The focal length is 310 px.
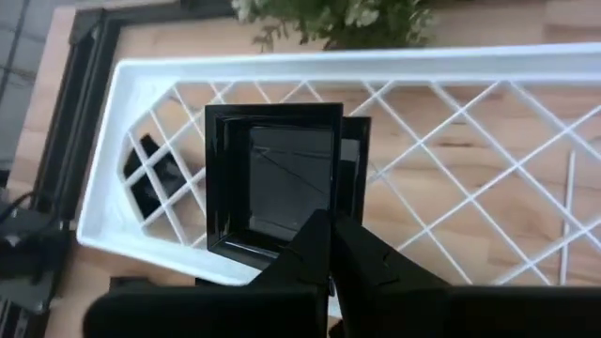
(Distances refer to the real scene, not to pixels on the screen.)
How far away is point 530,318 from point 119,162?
0.259 m

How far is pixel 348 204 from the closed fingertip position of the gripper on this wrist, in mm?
15

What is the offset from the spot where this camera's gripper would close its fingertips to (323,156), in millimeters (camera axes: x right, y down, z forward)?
(-1, -25, 17)

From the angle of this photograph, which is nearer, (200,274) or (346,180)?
(346,180)

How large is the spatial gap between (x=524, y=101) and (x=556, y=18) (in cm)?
8.2

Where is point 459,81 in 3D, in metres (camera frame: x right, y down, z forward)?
(0.090, -0.051, 0.171)

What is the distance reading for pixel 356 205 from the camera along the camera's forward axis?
0.395 feet

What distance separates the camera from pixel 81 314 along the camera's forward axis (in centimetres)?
41.2

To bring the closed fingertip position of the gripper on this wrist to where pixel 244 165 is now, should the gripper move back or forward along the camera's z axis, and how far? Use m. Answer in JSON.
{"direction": "forward", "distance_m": 0.035}

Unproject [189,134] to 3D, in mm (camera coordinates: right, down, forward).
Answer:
(-84, -27, 230)

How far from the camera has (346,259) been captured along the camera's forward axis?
0.077 m

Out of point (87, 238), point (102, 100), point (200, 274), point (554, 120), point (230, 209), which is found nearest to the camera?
point (230, 209)

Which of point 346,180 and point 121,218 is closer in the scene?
point 346,180

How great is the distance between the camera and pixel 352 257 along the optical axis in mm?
72

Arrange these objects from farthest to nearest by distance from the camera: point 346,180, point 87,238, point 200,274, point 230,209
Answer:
point 87,238, point 200,274, point 230,209, point 346,180

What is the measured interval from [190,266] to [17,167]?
1.741 ft

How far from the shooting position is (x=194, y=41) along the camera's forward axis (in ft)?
1.419

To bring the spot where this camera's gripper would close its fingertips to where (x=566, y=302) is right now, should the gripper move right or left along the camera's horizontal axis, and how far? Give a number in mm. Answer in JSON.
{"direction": "right", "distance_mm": 20}

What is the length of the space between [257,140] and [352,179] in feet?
0.159

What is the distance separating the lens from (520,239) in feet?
0.843

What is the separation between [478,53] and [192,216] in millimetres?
204

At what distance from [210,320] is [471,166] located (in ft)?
0.985

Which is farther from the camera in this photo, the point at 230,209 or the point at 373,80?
the point at 373,80

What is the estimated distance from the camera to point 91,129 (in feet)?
1.471

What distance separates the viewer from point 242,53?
402 mm

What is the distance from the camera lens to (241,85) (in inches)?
8.29

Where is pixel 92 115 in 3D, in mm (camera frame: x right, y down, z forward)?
(-310, -83, 449)
